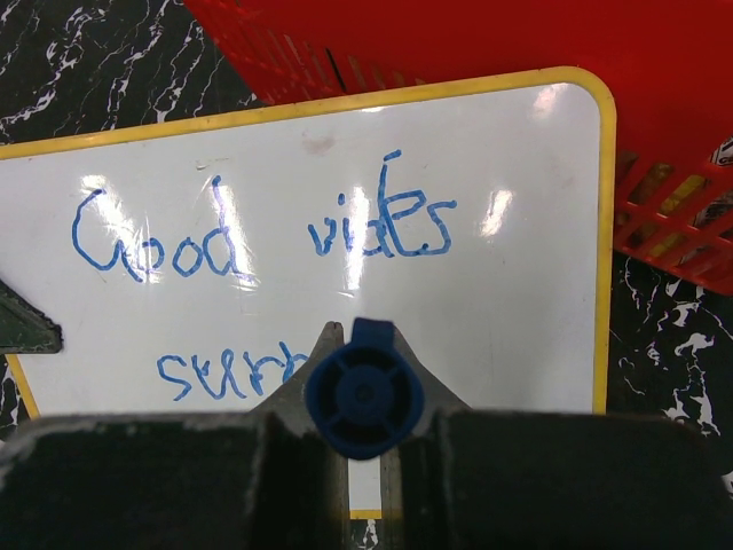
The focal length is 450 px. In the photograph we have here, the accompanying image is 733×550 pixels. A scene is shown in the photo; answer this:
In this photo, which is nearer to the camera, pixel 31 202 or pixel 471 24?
pixel 471 24

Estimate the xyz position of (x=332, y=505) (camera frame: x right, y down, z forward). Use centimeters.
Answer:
(-0.7, 3.9, 7.6)

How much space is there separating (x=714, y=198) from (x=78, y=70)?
56.6cm

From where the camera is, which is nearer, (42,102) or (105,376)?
(105,376)

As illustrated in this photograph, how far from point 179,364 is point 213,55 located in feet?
1.123

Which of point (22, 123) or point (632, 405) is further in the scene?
point (22, 123)

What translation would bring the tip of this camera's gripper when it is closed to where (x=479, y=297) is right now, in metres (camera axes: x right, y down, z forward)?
(0.049, -0.012, 0.046)

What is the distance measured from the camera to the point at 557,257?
18.6 centimetres

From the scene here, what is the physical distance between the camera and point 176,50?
0.449 metres

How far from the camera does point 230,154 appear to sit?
190 millimetres

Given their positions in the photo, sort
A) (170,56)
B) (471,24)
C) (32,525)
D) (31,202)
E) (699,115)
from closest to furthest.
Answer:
1. (32,525)
2. (699,115)
3. (471,24)
4. (31,202)
5. (170,56)

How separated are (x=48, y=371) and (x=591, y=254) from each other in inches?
10.74

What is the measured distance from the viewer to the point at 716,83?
146 millimetres

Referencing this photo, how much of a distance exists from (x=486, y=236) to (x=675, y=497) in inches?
6.38

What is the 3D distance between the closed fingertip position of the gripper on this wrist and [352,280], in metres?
0.055

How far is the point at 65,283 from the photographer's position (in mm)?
218

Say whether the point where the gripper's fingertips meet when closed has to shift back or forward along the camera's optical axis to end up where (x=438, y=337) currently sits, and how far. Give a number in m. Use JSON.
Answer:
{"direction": "forward", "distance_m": 0.054}

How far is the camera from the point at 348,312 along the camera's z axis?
0.671 feet

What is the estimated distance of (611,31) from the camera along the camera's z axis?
0.149m

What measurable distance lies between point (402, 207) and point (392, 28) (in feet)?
0.296

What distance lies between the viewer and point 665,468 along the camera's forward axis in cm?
3.2

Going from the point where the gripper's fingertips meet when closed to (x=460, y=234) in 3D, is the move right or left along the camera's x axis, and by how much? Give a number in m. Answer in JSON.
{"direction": "right", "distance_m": 0.039}

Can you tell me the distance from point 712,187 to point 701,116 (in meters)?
0.042

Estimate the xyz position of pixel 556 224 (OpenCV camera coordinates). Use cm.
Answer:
(7.5, -2.3, 18.2)

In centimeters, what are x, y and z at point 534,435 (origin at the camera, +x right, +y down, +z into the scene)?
(1.2, 1.2, 3.4)

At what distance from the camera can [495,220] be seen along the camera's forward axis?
7.27 inches

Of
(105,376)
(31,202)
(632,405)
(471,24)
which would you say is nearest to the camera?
(471,24)
